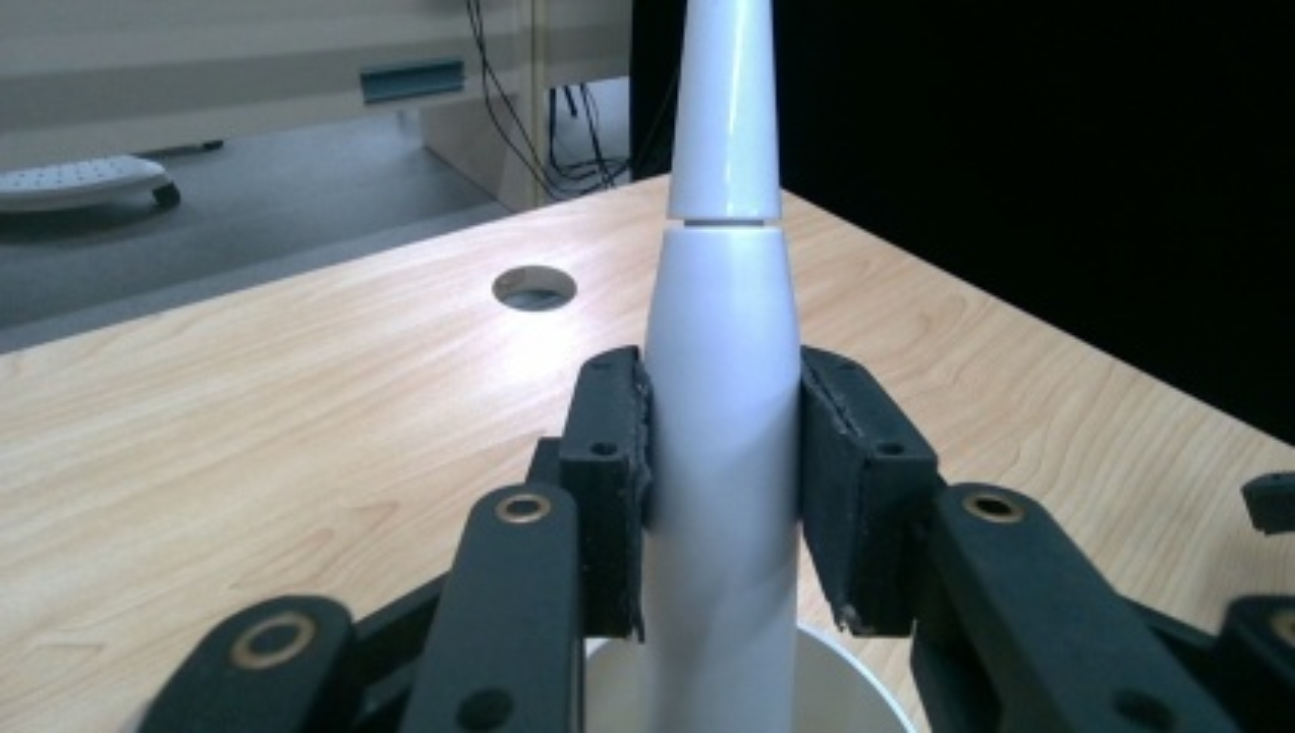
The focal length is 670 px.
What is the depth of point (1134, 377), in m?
0.384
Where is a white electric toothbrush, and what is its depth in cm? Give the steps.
Pixel: (722, 355)
Edge pixels: (645, 365), (798, 367)
Span in pixels = sqrt((798 - 645)^2 + (367 - 365)^2) = 153 px
True span: about 2.2 cm
Depth = focal length * true span / span in pixels = 670 * 2.2 / 153 = 9.6 cm
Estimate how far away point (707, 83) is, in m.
0.092
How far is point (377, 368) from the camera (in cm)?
32.9
